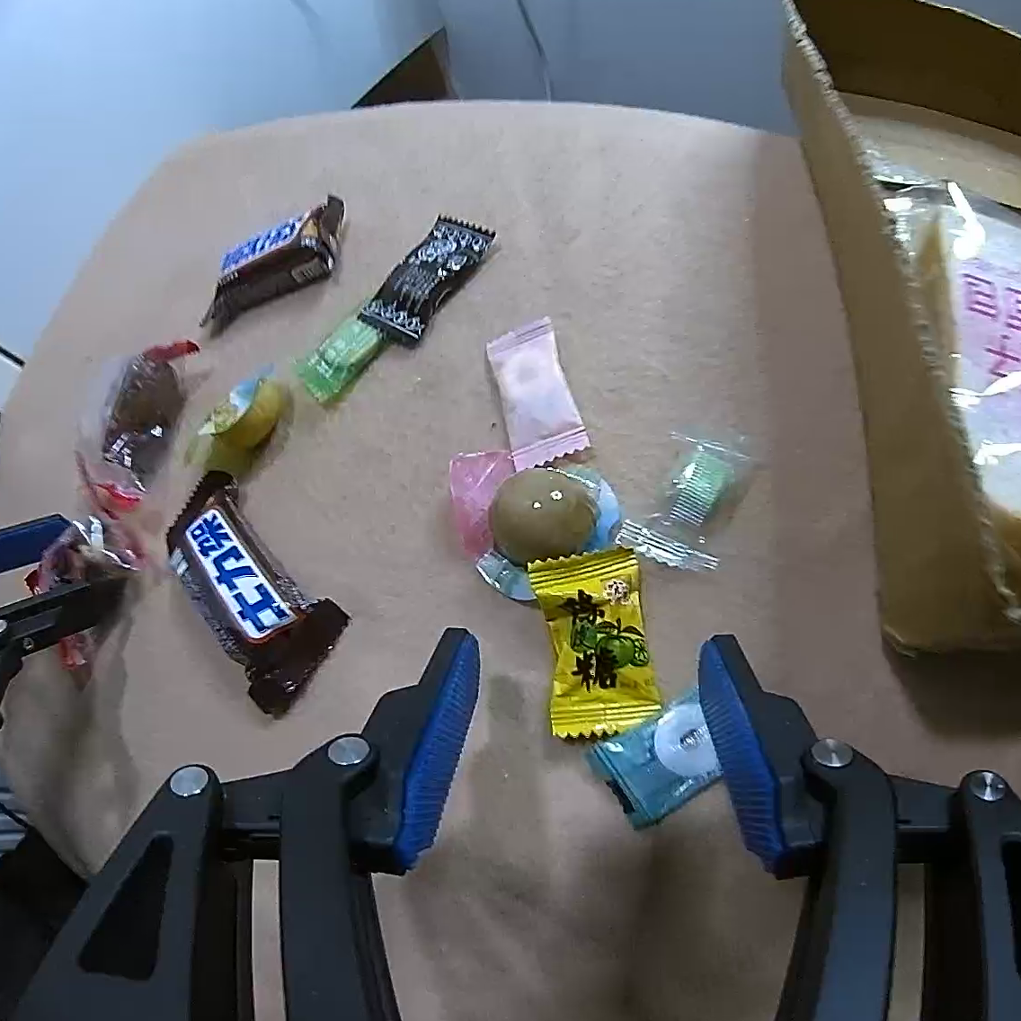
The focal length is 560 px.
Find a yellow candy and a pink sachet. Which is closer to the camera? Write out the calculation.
Yellow candy: pixel (602, 689), depth ~ 13.1 cm
Pink sachet: pixel (542, 417), depth ~ 15.7 cm
Compare the depths: 13.1 < 15.7
Answer: yellow candy
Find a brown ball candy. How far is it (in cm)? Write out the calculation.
Position in the image: (542, 510)
Edges: (490, 526), (595, 501)
Apparent size = sqrt((595 - 490)**2 + (526 - 501)**2) = 108 px
True size ~ 2.8 cm
Distance = focal length * true size / apparent size = 560 * 2.8 / 108 = 14.5 cm
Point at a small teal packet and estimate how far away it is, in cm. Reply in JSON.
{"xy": [657, 762], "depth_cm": 12.5}
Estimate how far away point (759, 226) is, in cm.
17.2
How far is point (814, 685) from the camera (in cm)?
12.9
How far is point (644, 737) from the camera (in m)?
0.13
